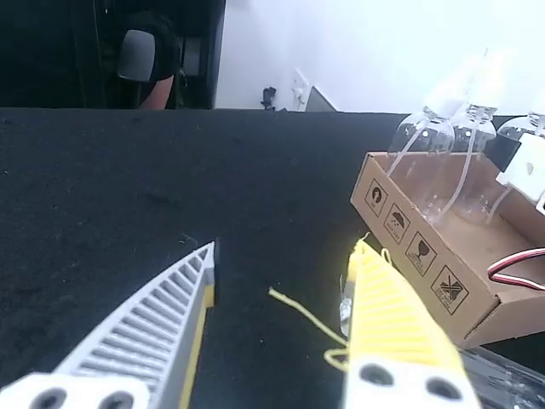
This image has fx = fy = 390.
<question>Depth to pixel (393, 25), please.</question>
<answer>40.6 inches</answer>
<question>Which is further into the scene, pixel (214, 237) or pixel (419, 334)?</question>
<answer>Pixel (214, 237)</answer>
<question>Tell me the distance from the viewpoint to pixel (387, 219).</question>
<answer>12.2 inches</answer>
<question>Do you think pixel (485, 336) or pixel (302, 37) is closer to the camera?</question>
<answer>Pixel (485, 336)</answer>
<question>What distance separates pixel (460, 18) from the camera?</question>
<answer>33.2 inches</answer>
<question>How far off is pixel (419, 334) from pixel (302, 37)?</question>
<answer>59.0 inches</answer>
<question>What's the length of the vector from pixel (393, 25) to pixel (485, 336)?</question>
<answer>38.7 inches</answer>
